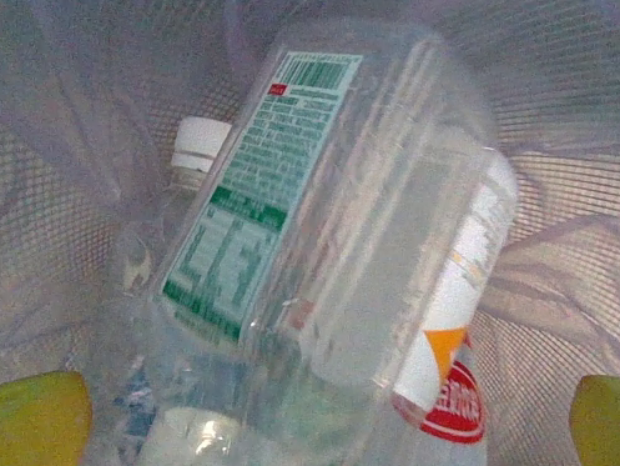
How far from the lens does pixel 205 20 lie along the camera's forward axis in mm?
134

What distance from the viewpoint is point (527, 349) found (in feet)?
0.833

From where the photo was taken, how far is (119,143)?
0.156 m

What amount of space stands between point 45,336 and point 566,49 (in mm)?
194

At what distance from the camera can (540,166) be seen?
180 millimetres

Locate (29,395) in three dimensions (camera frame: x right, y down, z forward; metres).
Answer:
(-0.046, 0.027, 0.081)

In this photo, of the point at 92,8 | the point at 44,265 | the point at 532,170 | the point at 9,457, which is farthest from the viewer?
the point at 532,170

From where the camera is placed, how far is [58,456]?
0.285 feet

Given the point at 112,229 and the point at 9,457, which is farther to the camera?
the point at 112,229

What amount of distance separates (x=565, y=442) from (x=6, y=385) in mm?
227

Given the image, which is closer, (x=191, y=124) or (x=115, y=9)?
(x=115, y=9)

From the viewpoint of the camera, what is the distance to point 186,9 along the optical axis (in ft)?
0.417

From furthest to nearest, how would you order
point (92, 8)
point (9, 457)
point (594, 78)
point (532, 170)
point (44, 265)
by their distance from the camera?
point (532, 170)
point (44, 265)
point (594, 78)
point (92, 8)
point (9, 457)

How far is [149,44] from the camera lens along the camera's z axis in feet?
0.431

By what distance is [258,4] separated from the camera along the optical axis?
0.446ft

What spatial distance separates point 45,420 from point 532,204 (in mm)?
184

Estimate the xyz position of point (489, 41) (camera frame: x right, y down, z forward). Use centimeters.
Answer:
(5.5, -5.9, 14.6)

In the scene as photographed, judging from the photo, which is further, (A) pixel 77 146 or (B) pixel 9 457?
(A) pixel 77 146

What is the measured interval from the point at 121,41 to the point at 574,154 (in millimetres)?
145

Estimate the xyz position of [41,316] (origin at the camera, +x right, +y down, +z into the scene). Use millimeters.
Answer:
(-92, 29, 168)

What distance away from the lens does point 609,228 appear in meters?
0.169

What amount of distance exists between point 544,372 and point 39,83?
0.247 metres

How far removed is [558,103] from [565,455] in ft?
0.528
